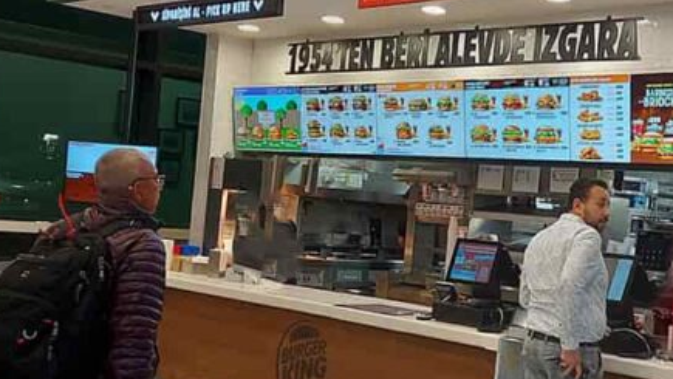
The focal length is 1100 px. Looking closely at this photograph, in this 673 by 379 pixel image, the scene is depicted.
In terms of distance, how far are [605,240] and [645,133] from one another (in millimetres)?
774

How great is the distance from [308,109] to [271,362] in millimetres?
3247

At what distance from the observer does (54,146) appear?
11.3m

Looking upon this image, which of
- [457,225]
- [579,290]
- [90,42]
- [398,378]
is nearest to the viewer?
[579,290]

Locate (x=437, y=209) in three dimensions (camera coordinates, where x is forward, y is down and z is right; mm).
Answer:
(8652, 159, 799)

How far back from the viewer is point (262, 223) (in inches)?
385

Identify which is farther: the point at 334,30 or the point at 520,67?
the point at 334,30

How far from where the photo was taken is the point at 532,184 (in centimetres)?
788

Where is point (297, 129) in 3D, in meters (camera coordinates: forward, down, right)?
(9.71, -0.53, -0.33)

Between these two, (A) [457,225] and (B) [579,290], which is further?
(A) [457,225]

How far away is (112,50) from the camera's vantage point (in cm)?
1146

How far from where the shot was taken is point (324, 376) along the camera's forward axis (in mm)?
6433

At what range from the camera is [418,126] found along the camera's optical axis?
28.4 feet

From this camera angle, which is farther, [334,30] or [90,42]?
[90,42]

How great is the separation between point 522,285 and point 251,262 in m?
5.17

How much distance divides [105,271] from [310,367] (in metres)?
3.76

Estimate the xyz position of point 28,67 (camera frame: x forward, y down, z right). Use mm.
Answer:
(11028, -1183, -2936)

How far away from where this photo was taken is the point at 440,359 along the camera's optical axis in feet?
18.8

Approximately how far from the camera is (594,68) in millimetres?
7446

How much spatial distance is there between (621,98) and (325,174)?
10.1 feet

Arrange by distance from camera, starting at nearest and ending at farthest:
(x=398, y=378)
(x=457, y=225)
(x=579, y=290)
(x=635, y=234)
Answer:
(x=579, y=290)
(x=398, y=378)
(x=635, y=234)
(x=457, y=225)

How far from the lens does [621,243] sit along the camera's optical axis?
7138 mm

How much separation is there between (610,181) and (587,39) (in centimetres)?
99
